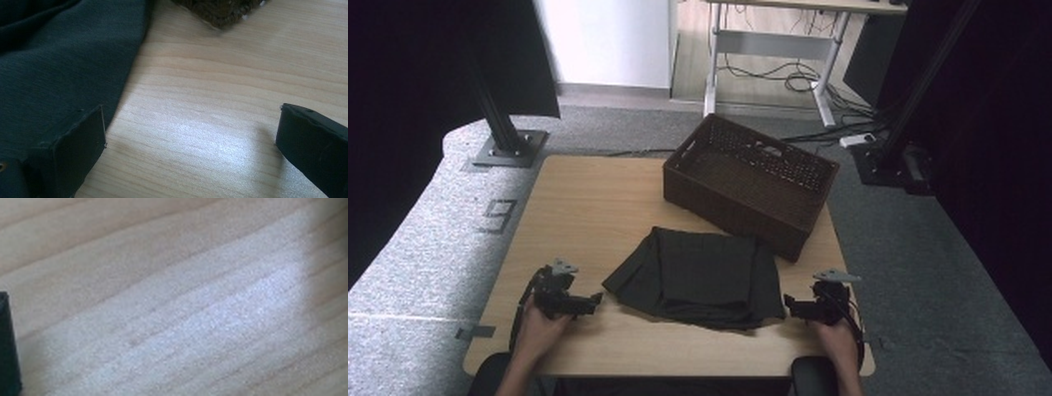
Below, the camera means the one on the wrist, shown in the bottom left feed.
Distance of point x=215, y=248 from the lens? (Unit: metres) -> 0.115 metres
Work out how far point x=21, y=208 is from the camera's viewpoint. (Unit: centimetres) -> 11.8 centimetres
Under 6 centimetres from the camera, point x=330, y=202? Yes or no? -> no
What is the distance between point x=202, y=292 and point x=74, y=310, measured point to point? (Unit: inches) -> 1.4 inches
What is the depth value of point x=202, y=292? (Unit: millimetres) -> 110 millimetres
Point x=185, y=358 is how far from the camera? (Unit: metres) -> 0.103 metres
